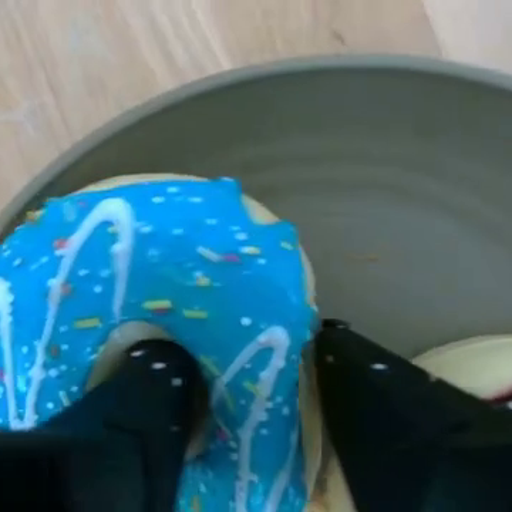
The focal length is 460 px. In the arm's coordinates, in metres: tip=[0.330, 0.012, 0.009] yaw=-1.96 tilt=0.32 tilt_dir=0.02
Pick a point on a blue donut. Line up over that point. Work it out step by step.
Blue donut: pixel (148, 251)
Spot straight below the gripper: (254, 335)
Error right in the picture ≈ -0.019 m
Error up in the picture ≈ 0.021 m
Picture right, in the arm's axes = (cos(yaw), sin(yaw)) = (cos(-1.96), sin(-1.96)) = (-0.379, -0.925)
Picture up, in the arm's axes = (-sin(yaw), cos(yaw)) = (0.925, -0.379)
Move = error right * picture right + error up * picture up = -0.019 * (-0.379, -0.925) + 0.021 * (0.925, -0.379) = (0.027, 0.010) m
New position = tip + move = (0.330, 0.012) + (0.027, 0.010) = (0.357, 0.022) m
Length of the move = sqrt(0.027^2 + 0.010^2) = 0.029 m
Lined up before moving (within 0.02 m)? 0.029 >= 0.02, so no
